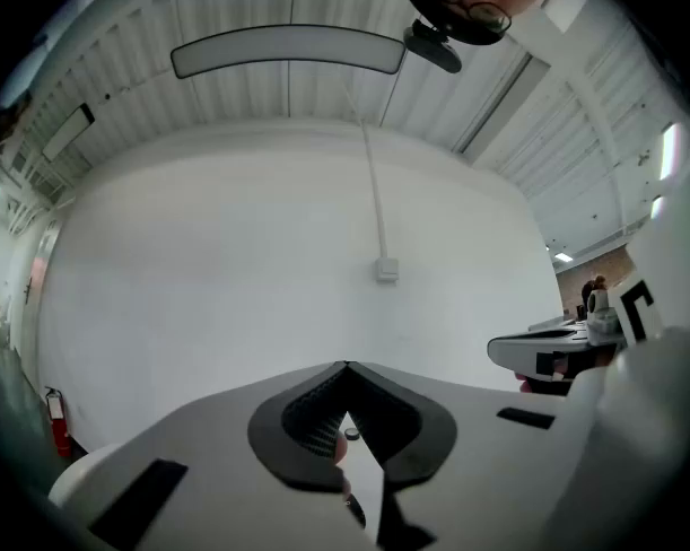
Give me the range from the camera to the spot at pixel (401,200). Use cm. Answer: 79.8 centimeters
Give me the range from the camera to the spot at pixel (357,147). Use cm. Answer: 88.9 centimeters
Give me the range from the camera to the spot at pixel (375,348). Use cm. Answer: 56.5 centimeters
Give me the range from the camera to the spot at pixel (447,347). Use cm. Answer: 60.6 centimeters
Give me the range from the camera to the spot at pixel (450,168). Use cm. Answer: 99.3 centimeters
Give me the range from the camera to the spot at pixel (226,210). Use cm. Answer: 63.4 centimeters
